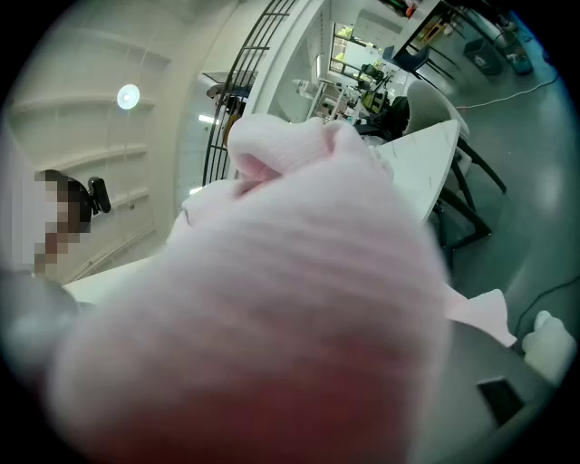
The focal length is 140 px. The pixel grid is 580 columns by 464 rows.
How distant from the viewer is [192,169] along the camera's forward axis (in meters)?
5.27

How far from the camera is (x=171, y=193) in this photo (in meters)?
3.53

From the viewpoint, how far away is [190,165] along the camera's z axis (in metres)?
5.02

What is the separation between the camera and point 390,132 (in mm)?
1226

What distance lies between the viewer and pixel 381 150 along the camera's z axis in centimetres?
70.4

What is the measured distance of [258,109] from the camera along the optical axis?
2.19 meters

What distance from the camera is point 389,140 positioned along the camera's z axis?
4.063ft

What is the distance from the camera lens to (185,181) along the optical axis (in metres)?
5.26
